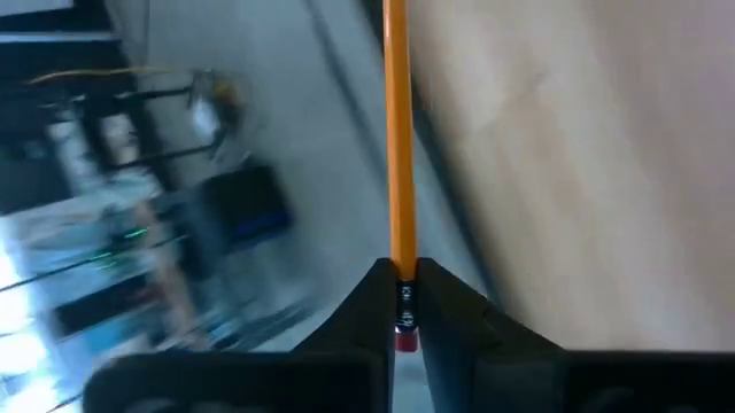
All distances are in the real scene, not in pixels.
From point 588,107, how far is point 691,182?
0.068 m

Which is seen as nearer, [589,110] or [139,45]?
[589,110]

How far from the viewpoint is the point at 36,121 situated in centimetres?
257.4

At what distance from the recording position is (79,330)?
256.5cm

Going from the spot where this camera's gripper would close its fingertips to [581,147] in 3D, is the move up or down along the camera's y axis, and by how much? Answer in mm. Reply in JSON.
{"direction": "up", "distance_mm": 59}

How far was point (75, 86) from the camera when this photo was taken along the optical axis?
109.45 inches

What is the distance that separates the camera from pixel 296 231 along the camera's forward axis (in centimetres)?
276.7

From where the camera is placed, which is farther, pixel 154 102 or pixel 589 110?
pixel 154 102

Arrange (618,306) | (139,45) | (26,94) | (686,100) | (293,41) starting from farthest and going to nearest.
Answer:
(139,45)
(26,94)
(293,41)
(618,306)
(686,100)

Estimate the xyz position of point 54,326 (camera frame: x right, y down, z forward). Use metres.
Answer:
(-2.159, 0.788, 2.514)

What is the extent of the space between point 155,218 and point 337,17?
2.161 meters

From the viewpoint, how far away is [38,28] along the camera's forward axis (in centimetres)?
348.5

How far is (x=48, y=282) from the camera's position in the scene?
100.16 inches

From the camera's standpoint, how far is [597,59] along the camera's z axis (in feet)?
0.688

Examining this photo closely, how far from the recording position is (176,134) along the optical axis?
324.2 cm

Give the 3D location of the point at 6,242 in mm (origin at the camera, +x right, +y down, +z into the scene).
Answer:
(-2440, 211, 2470)

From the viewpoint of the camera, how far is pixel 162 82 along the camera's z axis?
324.8 centimetres

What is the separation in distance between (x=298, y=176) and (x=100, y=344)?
1.851 m

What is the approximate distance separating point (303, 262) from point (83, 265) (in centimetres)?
156.5

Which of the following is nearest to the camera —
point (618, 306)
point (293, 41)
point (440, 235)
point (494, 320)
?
point (494, 320)

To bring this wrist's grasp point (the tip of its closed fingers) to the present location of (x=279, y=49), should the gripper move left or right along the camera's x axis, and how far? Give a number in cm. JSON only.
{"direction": "left", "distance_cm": 53.8}

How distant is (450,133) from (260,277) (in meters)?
2.939

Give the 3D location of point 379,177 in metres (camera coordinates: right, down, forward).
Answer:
(0.045, -0.169, 1.854)

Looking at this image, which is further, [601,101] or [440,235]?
[440,235]

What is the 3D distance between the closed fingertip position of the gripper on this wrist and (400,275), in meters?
0.015

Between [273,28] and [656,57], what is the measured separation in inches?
89.25

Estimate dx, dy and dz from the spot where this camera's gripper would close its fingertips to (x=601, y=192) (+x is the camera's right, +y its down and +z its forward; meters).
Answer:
(0.135, -0.031, 0.123)
